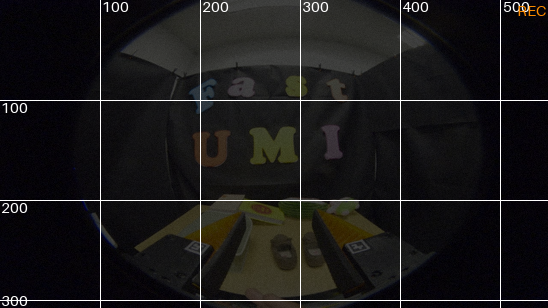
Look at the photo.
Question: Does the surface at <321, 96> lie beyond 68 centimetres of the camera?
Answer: Yes

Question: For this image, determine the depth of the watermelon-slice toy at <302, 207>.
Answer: 71.3 centimetres

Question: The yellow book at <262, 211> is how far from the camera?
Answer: 74.2 centimetres

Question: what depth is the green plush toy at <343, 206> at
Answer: 65.9 centimetres

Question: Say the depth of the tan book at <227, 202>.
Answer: 76.2 centimetres

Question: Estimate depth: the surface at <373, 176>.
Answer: 96.9 centimetres

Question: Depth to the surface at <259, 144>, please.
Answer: 99.5 centimetres

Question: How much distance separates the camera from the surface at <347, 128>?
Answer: 99.0 centimetres

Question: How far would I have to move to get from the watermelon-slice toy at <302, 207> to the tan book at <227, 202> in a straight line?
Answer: 44.3 centimetres

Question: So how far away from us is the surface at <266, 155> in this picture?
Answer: 99.9 centimetres

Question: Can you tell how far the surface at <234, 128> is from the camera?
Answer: 97.8 centimetres

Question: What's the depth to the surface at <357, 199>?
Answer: 97.4 centimetres

